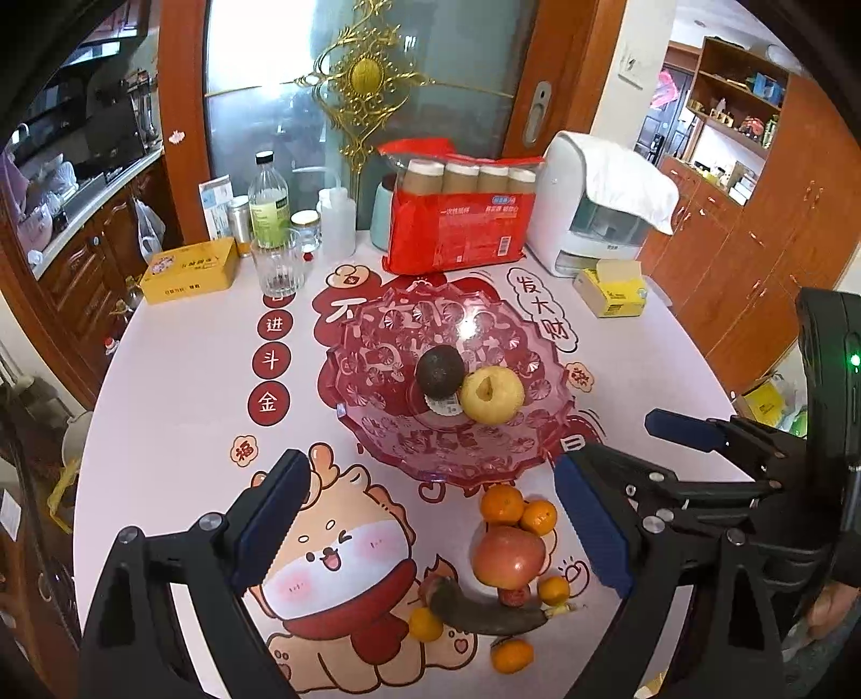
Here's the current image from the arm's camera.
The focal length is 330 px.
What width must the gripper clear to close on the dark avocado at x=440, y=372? 5.6 centimeters wide.
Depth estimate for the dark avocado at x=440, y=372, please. That's 37.3 centimeters.
